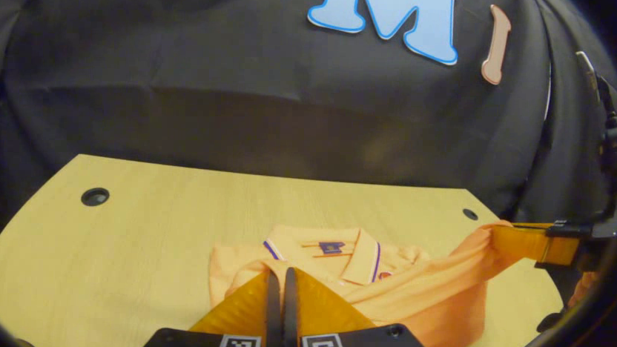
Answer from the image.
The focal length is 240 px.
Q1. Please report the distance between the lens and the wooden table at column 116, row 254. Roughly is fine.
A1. 22 cm

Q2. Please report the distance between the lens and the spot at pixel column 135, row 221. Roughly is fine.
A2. 29 cm

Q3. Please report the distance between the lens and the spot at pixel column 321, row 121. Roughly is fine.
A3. 48 cm

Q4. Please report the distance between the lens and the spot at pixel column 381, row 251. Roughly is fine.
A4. 35 cm

